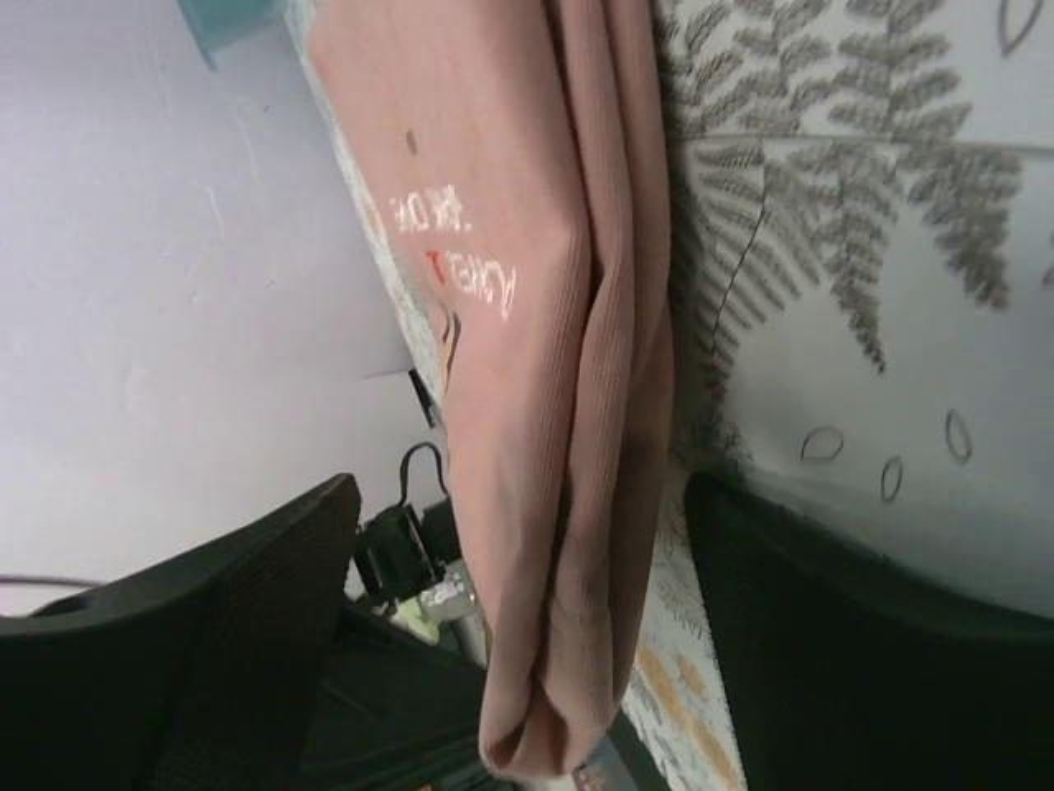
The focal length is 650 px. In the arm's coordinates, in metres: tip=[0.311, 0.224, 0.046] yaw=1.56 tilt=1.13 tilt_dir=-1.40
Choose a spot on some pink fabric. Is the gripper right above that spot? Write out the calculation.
Pink fabric: pixel (517, 107)
Going straight down, the gripper lands at: (660, 425)
Offset right in the image ≈ -0.029 m
Offset up in the image ≈ 0.075 m
Image right, in the arm's axes = (cos(yaw), sin(yaw)) = (cos(1.56), sin(1.56)) = (0.011, 1.000)
Image up, in the arm's axes = (-sin(yaw), cos(yaw)) = (-1.000, 0.011)
Move = offset right × image right + offset up × image up = -0.029 × (0.011, 1.000) + 0.075 × (-1.000, 0.011) = (-0.075, -0.028) m
Goal = tip + move = (0.311, 0.224) + (-0.075, -0.028) = (0.236, 0.196) m
Length of the move = √((-0.075)² + (-0.028)²) = 0.080 m
Lined up (within 0.02 m)? 0.080 ≥ 0.02, so no
